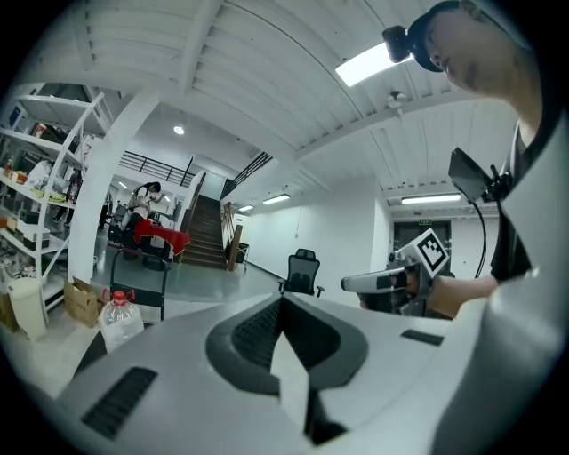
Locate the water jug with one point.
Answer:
(117,322)

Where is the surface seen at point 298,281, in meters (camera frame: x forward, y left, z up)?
(1.987, -0.257, -0.831)

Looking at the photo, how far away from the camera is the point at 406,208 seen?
120.72 inches

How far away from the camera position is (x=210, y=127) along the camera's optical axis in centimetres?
496.8

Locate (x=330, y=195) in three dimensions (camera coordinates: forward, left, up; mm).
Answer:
(2976, -1131, 764)

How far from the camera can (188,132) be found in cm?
501.9

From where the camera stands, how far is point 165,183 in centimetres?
507.6

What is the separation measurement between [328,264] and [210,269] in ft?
8.905

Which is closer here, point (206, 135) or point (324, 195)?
point (324, 195)

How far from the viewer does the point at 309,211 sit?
11.038 feet

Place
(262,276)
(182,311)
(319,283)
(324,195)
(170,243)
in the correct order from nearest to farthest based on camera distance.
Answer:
(182,311)
(170,243)
(319,283)
(324,195)
(262,276)

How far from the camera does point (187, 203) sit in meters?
2.832

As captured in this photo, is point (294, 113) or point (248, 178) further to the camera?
point (248, 178)

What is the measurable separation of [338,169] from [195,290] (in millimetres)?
3248

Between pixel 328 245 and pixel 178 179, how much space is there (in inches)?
301.22

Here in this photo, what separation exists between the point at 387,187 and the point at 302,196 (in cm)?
215.6

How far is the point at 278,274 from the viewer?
3.682m

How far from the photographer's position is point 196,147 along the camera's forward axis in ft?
17.909
